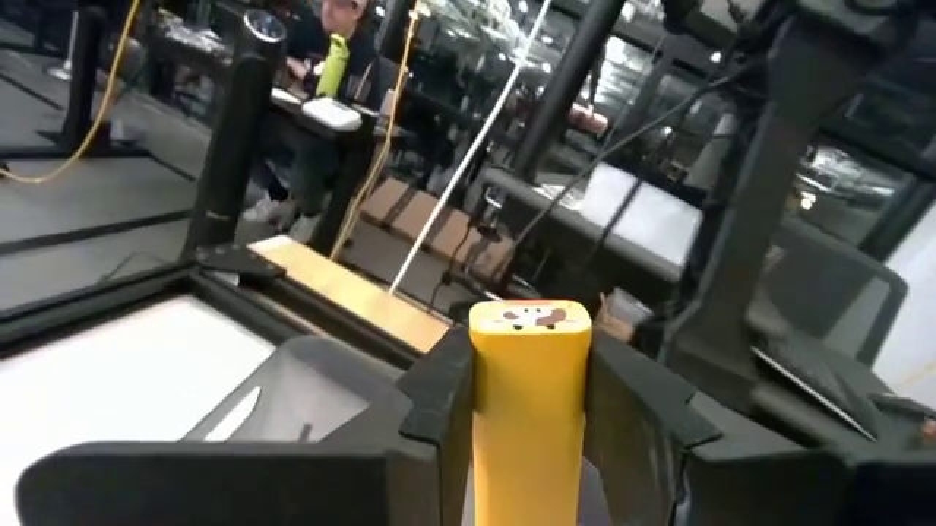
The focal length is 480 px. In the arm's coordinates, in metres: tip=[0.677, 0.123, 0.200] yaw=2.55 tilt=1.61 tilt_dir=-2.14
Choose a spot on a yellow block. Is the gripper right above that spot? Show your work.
Yellow block: at (530, 382)
Where the gripper would land: below the image
Error right in the image ≈ 0.001 m
Error up in the image ≈ -0.015 m (measured in the arm's xy plane; from this camera angle, the point appears above the landing spot)
Image right, in the arm's axes = (cos(yaw), sin(yaw)) = (cos(2.55), sin(2.55)) = (-0.830, 0.558)
Image up, in the arm's axes = (-sin(yaw), cos(yaw)) = (-0.558, -0.830)
Move = error right * image right + error up * image up = 0.001 * (-0.830, 0.558) + (-0.015) * (-0.558, -0.830) = (0.008, 0.013) m
Goal = tip + move = (0.677, 0.123) + (0.008, 0.013) = (0.685, 0.136) m
Length of the move = sqrt(0.008^2 + 0.013^2) = 0.015 m
Lined up (within 0.02 m)? 0.015 < 0.02, so yes
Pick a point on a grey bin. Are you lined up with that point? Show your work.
Grey bin: at (299, 383)
Where the gripper would land: below the image
Error right in the image ≈ -0.063 m
Error up in the image ≈ 0.143 m
Image right, in the arm's axes = (cos(yaw), sin(yaw)) = (cos(2.55), sin(2.55)) = (-0.830, 0.558)
Image up, in the arm's axes = (-sin(yaw), cos(yaw)) = (-0.558, -0.830)
Move = error right * image right + error up * image up = -0.063 * (-0.830, 0.558) + 0.143 * (-0.558, -0.830) = (-0.028, -0.154) m
Goal = tip + move = (0.677, 0.123) + (-0.028, -0.154) = (0.649, -0.031) m
Length of the move = sqrt((-0.028)^2 + (-0.154)^2) = 0.157 m
Lined up (within 0.02 m)? 0.157 >= 0.02, so no
